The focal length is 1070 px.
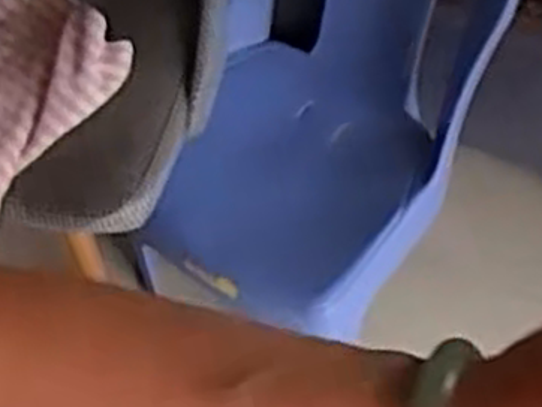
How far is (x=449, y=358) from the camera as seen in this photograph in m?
0.353

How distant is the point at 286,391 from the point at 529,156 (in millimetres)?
1016

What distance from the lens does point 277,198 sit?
131.3cm

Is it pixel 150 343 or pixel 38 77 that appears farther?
pixel 38 77

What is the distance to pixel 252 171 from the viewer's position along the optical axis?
1.318 m

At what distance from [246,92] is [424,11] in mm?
241

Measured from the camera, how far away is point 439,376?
351 mm

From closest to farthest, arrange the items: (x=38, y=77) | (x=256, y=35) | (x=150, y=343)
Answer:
(x=150, y=343) < (x=38, y=77) < (x=256, y=35)

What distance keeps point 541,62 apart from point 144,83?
45.9cm

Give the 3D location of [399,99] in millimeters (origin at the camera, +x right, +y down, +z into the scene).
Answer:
(152, -123, 1263)

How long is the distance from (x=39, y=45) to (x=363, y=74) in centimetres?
36.9

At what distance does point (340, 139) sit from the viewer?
129.2 centimetres

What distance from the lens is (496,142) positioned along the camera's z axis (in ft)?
4.316

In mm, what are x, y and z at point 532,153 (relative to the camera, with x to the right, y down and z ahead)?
(324, -62, 1308)

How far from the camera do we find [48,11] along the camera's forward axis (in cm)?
119.7

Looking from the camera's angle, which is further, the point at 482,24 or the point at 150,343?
the point at 482,24

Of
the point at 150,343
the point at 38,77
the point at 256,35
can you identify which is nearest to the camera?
the point at 150,343

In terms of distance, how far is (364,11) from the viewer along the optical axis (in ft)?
4.051

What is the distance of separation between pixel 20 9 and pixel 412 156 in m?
0.476

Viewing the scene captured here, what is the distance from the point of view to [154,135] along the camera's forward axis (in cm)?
112.2

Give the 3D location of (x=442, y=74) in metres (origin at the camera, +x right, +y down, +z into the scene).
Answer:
(0.200, -0.151, 1.238)

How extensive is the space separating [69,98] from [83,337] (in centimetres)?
77.3
